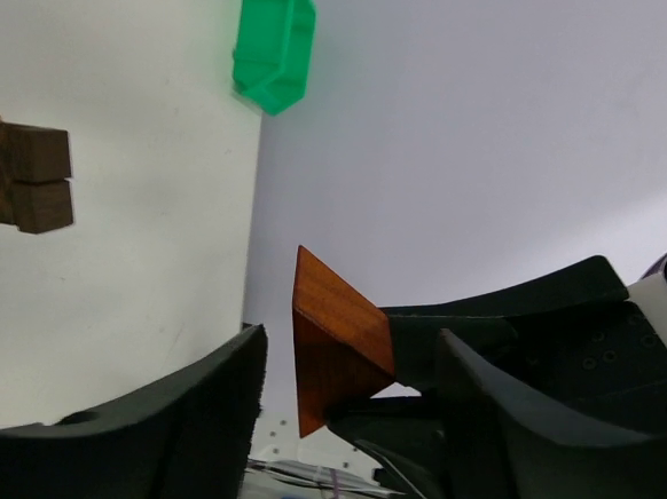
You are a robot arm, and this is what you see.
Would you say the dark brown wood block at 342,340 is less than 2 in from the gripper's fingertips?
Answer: yes
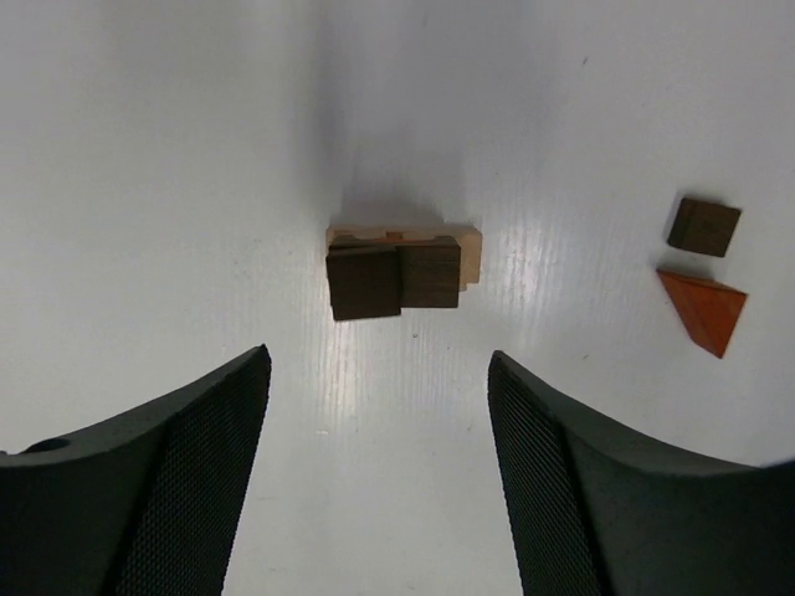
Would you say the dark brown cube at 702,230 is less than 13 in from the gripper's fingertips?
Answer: yes
